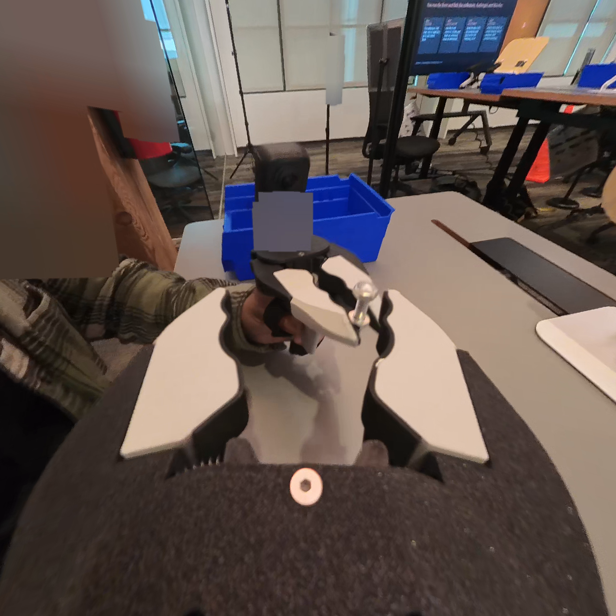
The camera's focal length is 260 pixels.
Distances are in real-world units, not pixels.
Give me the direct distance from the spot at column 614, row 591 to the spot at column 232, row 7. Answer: A string stretched from the spot at column 614, row 591 to the spot at column 232, row 7 would measure 540.8 centimetres.
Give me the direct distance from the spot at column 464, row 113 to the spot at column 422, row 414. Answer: A string stretched from the spot at column 464, row 113 to the spot at column 422, row 414 would measure 503.3 centimetres.
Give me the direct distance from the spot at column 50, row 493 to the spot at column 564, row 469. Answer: A string stretched from the spot at column 50, row 493 to the spot at column 564, row 469 would measure 36.3 centimetres.
